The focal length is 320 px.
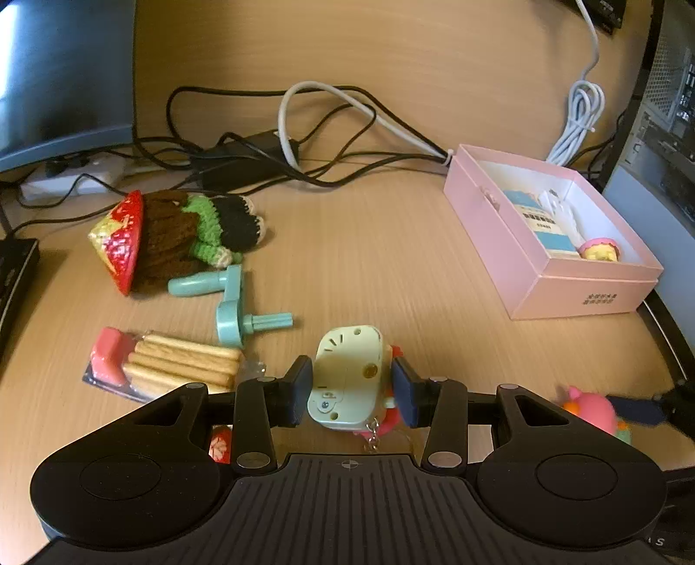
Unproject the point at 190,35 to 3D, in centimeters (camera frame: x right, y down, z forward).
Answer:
(-17.3, -27.3, 23.9)

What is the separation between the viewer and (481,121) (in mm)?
349

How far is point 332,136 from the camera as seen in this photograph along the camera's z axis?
35.8cm

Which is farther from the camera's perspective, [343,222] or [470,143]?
[470,143]

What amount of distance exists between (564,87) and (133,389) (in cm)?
55.1

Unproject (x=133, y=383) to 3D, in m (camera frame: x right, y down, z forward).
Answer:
(-0.121, 0.054, 0.146)

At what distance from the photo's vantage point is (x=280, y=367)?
0.187 metres

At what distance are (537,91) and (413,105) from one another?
0.175m

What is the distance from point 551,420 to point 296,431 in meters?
0.130

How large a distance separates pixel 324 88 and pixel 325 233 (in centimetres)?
16.1

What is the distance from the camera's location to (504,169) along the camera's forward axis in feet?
1.092

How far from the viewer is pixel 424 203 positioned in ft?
1.121

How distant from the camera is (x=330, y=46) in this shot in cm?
27.8

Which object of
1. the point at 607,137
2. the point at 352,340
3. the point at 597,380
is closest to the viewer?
the point at 352,340

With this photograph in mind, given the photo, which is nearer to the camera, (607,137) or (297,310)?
(297,310)

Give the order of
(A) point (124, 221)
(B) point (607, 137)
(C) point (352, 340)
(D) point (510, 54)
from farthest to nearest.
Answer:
(B) point (607, 137)
(D) point (510, 54)
(A) point (124, 221)
(C) point (352, 340)

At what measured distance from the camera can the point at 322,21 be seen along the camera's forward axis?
0.255 meters

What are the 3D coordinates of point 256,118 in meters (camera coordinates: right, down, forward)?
(-0.108, -0.195, 0.329)

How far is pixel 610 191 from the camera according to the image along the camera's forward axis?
0.308 metres

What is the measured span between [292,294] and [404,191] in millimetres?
196

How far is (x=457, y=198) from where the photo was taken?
330 mm

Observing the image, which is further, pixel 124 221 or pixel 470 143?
pixel 470 143

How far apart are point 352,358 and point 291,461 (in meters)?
0.073
